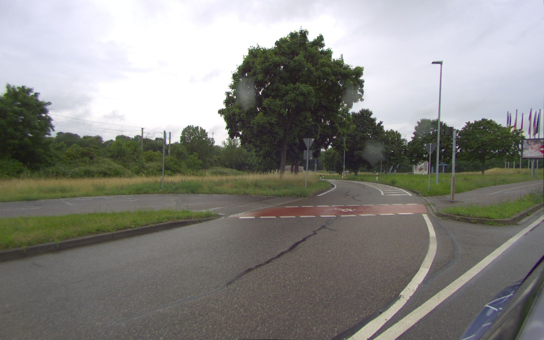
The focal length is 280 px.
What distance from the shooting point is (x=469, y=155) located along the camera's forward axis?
214 ft

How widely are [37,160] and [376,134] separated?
59394mm

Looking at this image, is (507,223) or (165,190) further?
(165,190)

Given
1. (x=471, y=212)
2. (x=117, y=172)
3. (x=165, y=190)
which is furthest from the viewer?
(x=117, y=172)

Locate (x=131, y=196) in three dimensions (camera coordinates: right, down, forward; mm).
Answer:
(-5875, 1236, 12082)

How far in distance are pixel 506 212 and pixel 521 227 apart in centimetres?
129

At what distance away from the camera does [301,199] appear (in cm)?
1470

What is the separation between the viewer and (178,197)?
42.3 feet

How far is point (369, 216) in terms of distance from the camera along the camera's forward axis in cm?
907

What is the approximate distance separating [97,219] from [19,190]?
23.7 feet

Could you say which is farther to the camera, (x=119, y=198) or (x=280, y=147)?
(x=280, y=147)

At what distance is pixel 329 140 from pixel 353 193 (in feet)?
56.7

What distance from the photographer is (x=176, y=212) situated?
885 cm

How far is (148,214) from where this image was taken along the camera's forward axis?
8.25 metres

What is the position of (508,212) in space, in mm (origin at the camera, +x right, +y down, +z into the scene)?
(7063, 1309, 8279)

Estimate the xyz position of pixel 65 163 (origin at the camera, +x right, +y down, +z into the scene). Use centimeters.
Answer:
(-2862, -51, 3957)

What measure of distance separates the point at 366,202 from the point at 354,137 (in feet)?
162

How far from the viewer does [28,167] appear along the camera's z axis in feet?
123

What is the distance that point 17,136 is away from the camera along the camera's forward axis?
32.2 meters

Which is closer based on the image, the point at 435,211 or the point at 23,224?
the point at 23,224

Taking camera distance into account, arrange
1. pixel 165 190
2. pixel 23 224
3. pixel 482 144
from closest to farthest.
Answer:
pixel 23 224 → pixel 165 190 → pixel 482 144

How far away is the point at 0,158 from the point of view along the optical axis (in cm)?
3268

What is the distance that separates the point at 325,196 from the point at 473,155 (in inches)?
2582
